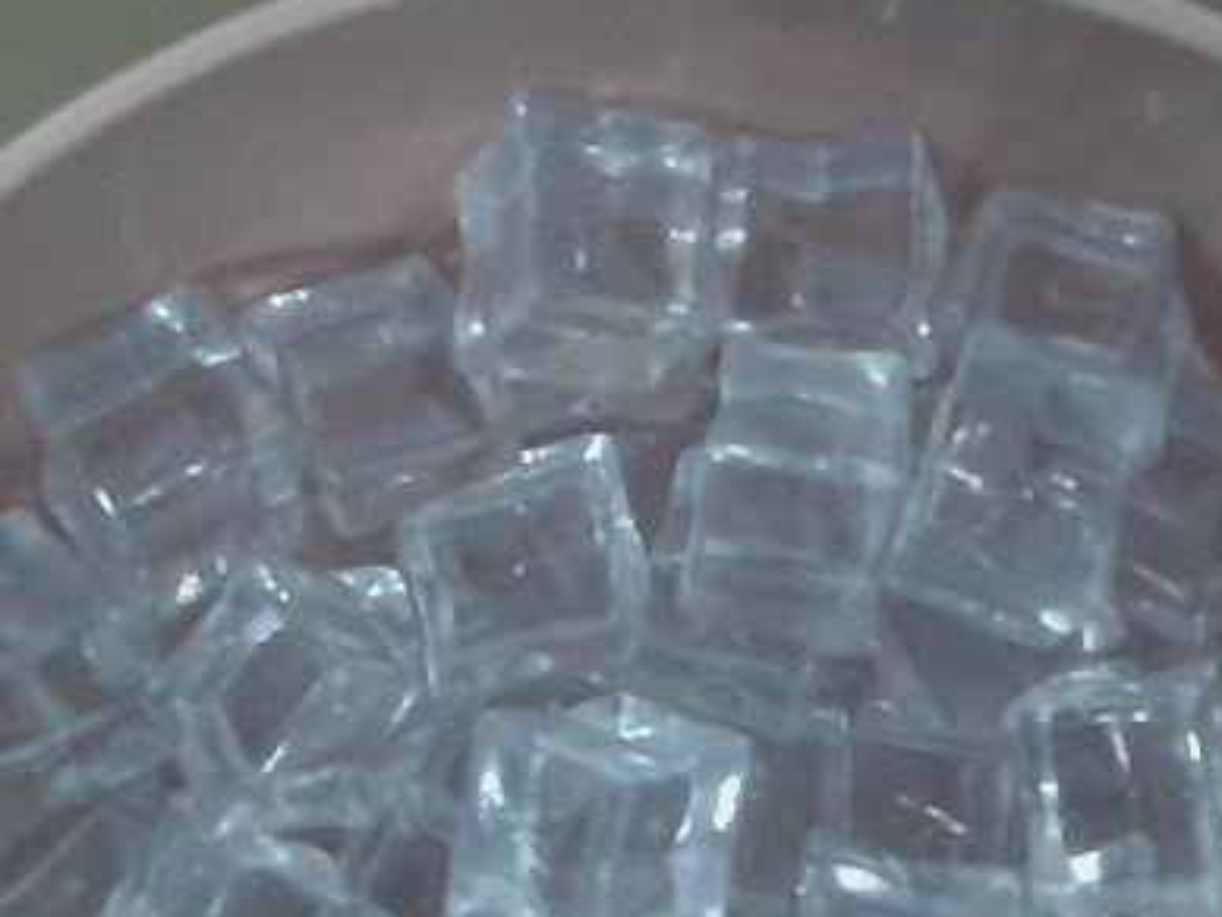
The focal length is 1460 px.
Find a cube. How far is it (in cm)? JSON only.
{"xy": [354, 345], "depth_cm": 15.4}
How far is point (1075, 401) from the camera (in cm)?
15.4
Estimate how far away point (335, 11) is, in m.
0.121
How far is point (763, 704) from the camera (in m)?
0.154
